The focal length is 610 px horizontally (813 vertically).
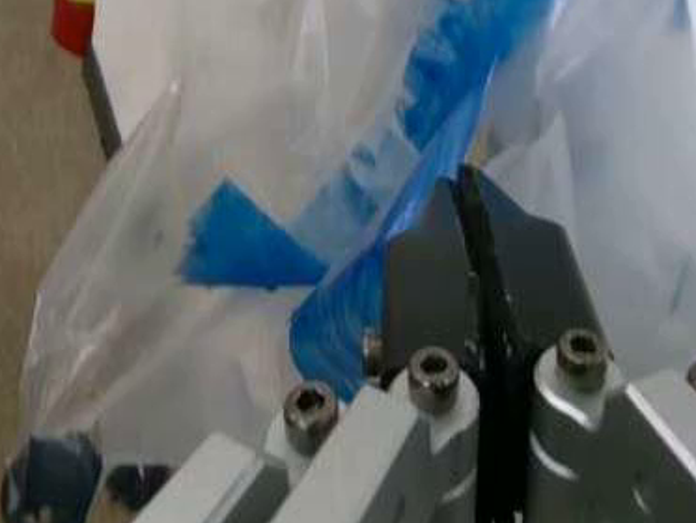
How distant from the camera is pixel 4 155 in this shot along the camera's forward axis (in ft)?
2.872

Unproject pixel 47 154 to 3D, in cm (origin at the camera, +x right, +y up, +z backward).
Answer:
(-43.4, 11.9, -91.0)

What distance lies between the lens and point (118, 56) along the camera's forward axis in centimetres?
90.8

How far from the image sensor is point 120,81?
35.56 inches

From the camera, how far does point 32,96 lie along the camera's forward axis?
976 millimetres

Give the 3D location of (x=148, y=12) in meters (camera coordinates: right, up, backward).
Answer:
(-0.255, 0.241, -0.787)

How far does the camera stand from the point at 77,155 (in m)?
0.930

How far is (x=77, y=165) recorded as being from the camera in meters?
0.919

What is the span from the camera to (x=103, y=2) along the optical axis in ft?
3.168

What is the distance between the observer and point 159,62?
2.499 feet

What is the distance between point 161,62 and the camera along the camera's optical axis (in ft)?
2.478
